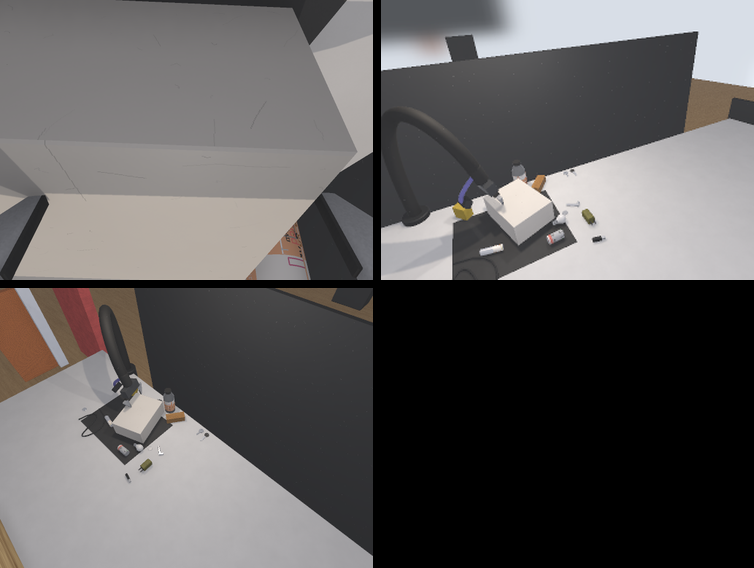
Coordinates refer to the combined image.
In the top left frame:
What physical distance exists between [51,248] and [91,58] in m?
0.10

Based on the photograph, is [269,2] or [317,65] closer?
[317,65]

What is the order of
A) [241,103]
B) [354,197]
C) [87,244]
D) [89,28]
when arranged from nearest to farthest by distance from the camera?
[241,103] < [89,28] < [87,244] < [354,197]

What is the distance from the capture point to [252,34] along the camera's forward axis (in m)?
0.10

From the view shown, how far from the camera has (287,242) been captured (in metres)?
0.19

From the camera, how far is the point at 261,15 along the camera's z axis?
10.9cm

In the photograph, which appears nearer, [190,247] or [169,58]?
[169,58]

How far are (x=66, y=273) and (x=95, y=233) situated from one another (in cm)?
8.0

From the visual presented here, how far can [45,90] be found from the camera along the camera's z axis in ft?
0.26

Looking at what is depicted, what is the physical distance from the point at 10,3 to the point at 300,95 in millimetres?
113

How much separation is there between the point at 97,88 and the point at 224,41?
0.05 m

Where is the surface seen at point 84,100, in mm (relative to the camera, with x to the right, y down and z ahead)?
(-28, -11, 76)

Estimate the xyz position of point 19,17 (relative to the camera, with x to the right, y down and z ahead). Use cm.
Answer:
(-6.2, -4.5, 10.2)

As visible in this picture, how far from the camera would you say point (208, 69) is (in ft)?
0.28

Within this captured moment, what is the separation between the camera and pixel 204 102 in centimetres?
7.7

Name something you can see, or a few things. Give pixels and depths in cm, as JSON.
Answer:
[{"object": "box", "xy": [161, 135], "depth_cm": 6.9}]

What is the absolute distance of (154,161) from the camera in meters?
0.07

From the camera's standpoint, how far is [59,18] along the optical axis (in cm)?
10.2
